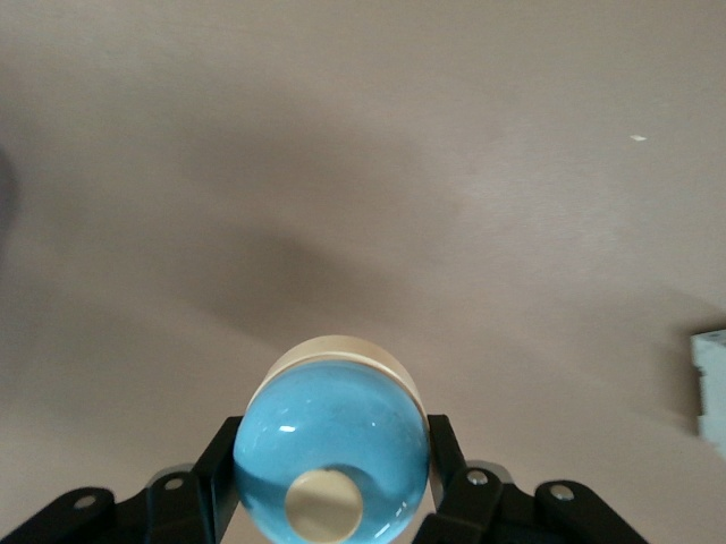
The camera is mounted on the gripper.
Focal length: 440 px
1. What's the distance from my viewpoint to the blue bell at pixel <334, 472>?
110mm
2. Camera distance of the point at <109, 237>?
274mm
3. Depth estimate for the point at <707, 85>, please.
236mm
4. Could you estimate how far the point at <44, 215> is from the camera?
273mm
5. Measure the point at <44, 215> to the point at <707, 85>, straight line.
394mm
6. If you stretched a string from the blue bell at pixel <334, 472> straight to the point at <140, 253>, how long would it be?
222mm
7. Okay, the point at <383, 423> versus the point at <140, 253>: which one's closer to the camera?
the point at <383, 423>
